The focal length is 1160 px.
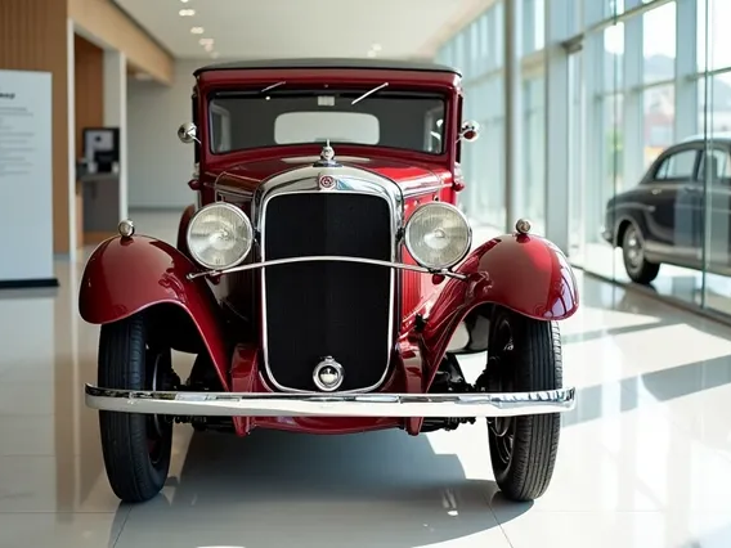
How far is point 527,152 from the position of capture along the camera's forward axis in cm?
1799

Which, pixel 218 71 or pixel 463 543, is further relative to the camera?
pixel 218 71

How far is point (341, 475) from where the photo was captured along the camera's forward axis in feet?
13.2

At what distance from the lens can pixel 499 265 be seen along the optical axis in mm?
3661

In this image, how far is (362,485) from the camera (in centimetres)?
391

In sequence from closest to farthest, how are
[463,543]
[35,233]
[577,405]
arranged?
[463,543] → [577,405] → [35,233]

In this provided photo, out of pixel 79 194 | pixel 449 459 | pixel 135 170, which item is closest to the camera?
pixel 449 459

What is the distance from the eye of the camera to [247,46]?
2212cm

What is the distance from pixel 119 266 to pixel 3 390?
2192mm

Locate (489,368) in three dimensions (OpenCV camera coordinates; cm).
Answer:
(41, 31, 385)

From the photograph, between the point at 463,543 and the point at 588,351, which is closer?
the point at 463,543

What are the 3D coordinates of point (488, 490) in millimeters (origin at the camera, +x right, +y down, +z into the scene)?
(407, 719, 3861)

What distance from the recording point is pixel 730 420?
4.90 meters

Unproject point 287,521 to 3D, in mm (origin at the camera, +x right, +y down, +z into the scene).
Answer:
(-235, 748, 3492)

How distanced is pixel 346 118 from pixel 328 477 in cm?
150

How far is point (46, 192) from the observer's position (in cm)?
988

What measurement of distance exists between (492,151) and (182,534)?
1730 cm

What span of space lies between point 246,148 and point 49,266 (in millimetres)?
5852

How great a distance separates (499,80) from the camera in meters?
19.3

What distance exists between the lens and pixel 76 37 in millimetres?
15864

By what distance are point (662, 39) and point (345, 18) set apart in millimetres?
8844

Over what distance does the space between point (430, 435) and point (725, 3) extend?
459 cm

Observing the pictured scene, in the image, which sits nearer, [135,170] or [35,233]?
[35,233]
